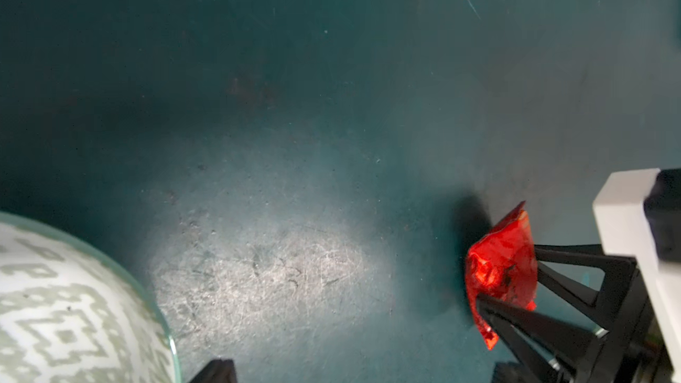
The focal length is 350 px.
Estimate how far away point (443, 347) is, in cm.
25.8
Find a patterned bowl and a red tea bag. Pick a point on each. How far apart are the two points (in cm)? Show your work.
Patterned bowl: at (22, 360), depth: about 12.3 cm
Red tea bag: at (501, 264), depth: about 24.2 cm
Gap across the image: about 21.4 cm
Depth gap = 24.2 - 12.3 = 11.9 cm
Straight-line distance = sqrt(gap across the image^2 + depth gap^2) = sqrt(21.4^2 + 11.9^2) = 24.5 cm
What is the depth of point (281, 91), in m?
0.167
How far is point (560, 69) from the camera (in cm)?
27.8
